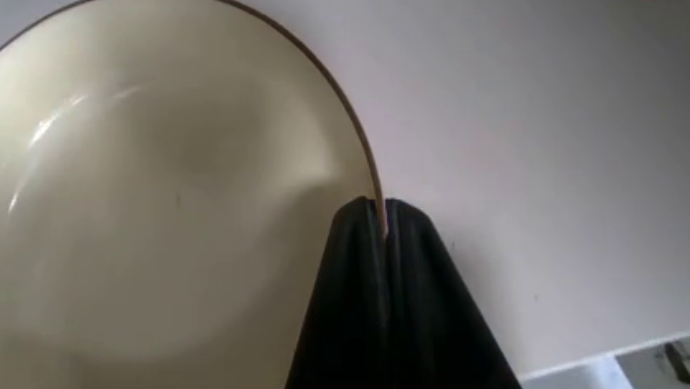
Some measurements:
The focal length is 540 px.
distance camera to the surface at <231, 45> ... 15.2 centimeters
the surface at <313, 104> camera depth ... 14.5 centimeters
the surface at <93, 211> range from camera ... 16.8 centimeters
